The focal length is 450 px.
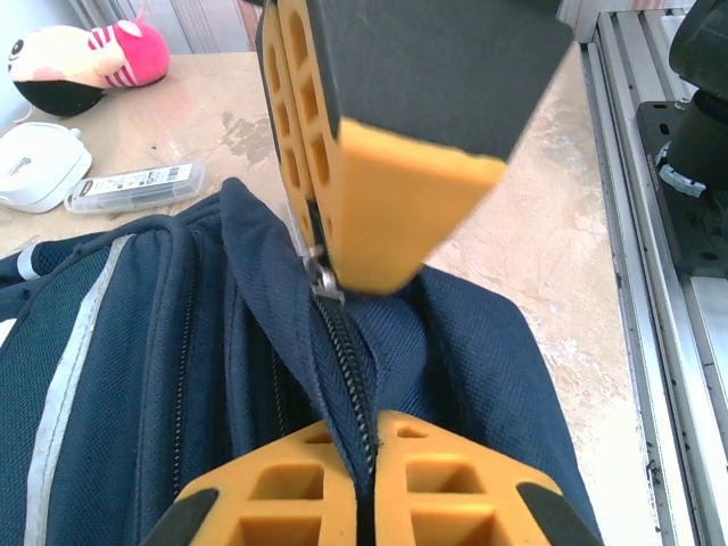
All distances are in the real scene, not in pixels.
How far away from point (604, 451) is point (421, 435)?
217 mm

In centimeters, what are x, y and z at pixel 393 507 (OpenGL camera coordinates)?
(0.4, -3.1, -5.8)

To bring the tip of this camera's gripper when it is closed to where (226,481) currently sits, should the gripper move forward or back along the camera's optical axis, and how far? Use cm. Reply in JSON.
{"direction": "back", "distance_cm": 2.8}

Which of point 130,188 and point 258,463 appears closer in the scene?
point 258,463

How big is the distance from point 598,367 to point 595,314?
1.57 inches

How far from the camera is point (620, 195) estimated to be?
0.364m

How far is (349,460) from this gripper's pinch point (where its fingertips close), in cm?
2.5

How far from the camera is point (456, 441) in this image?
0.076 meters

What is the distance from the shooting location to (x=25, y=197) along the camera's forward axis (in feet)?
1.411

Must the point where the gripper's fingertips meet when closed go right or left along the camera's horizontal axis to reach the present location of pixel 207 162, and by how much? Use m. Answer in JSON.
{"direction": "left", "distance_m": 0.162}

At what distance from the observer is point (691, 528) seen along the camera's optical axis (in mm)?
229

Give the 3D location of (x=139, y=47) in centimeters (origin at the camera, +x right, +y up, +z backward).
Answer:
(-27.3, 27.9, -54.7)

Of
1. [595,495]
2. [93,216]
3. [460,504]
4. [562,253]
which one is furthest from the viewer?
[93,216]

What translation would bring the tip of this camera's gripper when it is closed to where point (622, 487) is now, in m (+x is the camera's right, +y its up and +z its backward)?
(0.136, -0.078, -0.139)

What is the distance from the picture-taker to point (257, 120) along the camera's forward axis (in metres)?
0.503

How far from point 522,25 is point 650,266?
11.91 inches

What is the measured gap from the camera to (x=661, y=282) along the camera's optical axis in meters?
0.306

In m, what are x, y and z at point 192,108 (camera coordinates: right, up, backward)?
(-0.204, 0.200, -0.540)

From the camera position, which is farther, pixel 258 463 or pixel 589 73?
pixel 589 73

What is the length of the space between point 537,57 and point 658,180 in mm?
340

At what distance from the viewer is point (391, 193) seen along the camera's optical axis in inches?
3.11

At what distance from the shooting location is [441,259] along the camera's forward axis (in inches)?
13.41

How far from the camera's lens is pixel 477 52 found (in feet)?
0.260

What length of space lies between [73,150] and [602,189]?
0.504 metres

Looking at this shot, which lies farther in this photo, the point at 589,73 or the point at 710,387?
the point at 589,73

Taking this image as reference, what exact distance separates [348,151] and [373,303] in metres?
0.039

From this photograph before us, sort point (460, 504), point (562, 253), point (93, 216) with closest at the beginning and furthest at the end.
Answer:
point (460, 504) < point (562, 253) < point (93, 216)
